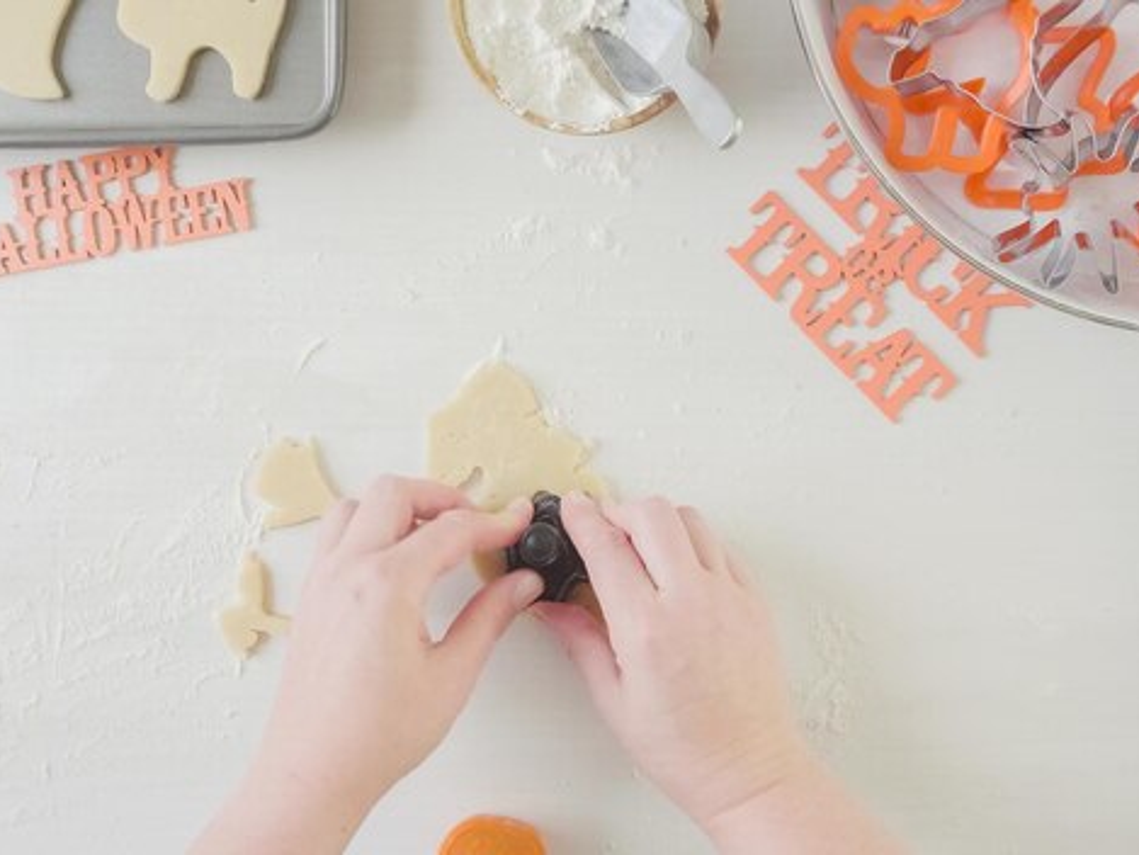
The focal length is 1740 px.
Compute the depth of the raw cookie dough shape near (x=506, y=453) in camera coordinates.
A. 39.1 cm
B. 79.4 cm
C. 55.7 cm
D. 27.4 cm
B
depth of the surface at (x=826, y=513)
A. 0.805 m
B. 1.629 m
A
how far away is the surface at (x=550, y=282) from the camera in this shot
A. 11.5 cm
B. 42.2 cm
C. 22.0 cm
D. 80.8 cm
D
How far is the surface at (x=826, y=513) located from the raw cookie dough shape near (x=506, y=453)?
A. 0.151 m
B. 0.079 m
A
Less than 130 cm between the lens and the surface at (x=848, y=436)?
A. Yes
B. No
A
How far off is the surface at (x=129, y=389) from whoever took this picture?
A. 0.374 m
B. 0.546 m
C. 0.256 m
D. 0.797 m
D
